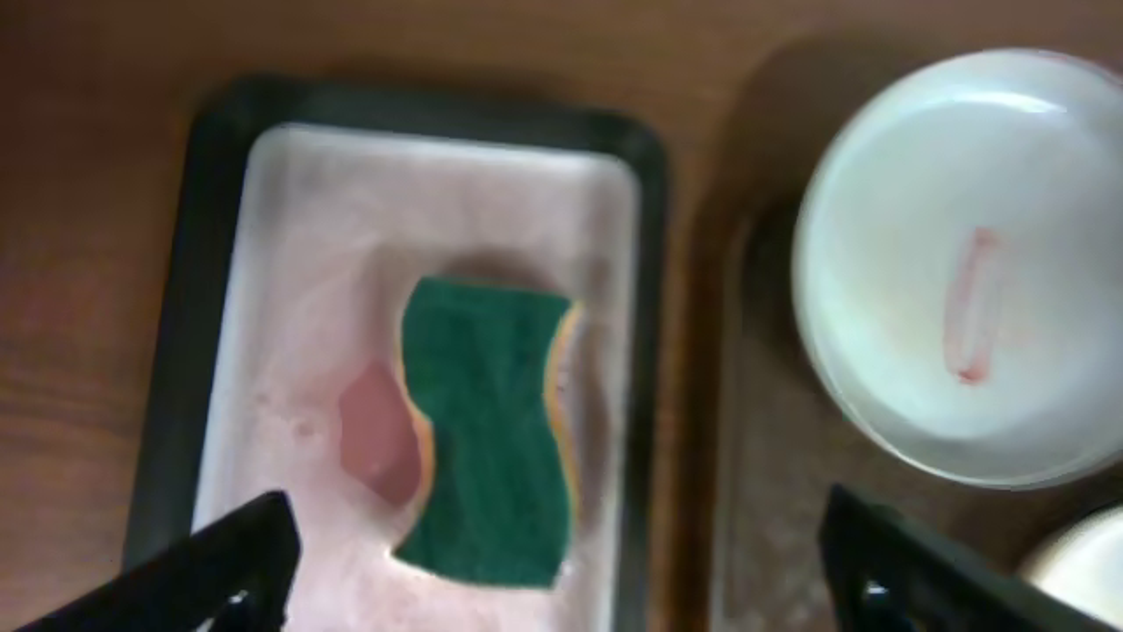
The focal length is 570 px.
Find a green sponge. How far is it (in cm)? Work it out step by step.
Position in the image: (486, 430)
Edge pixels: (481, 583), (491, 286)
Apparent span = sqrt((491 - 481)^2 + (583 - 286)^2) = 297 px
Physical span ≈ 11.3 cm
Distance from the camera = focal length * physical span / apparent span = 570 * 11.3 / 297 = 21.7 cm
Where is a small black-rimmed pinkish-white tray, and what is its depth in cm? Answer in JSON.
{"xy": [211, 209], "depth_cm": 24.4}
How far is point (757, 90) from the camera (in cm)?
28.5
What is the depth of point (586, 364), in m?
0.254
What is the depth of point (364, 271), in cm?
25.1
